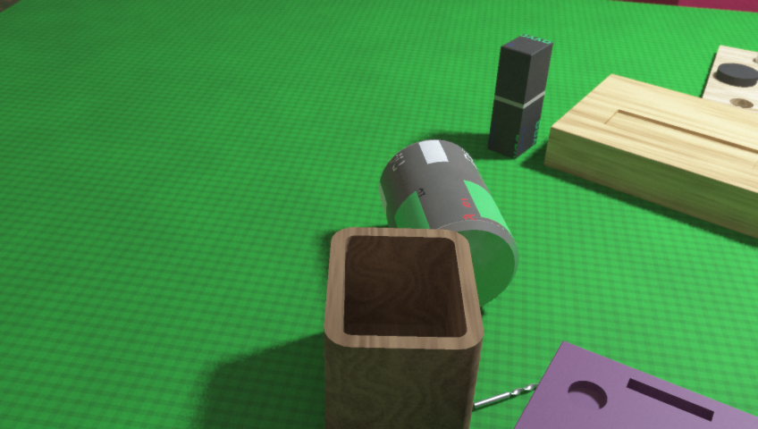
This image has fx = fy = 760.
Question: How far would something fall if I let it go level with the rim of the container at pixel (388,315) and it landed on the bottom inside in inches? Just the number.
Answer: 2.7

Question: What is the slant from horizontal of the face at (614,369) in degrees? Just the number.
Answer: 0

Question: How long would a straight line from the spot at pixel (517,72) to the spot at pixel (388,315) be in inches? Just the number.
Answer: 10.4

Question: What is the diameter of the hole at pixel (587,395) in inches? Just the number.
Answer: 0.7

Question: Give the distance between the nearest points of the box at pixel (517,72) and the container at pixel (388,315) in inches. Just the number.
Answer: 9.2

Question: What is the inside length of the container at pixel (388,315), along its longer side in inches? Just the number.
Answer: 3.3

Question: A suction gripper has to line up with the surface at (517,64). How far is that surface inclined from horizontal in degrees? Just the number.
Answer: 90

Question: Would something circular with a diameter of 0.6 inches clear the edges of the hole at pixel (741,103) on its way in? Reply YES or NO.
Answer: YES

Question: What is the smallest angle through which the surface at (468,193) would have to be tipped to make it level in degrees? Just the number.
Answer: 14

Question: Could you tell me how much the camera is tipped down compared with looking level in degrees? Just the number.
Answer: 34

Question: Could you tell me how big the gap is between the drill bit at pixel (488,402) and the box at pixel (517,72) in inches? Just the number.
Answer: 10.4

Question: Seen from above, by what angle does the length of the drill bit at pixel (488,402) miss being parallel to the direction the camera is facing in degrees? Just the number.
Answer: 65

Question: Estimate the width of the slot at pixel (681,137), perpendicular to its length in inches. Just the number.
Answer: 1.4

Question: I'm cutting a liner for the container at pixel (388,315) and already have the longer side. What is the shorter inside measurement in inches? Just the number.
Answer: 2.5

